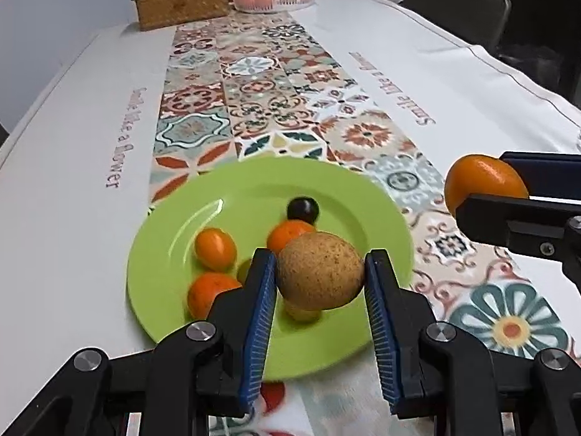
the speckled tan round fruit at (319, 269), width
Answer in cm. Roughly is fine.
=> 3 cm wide.
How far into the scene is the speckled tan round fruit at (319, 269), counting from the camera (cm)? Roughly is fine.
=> That's 11 cm.
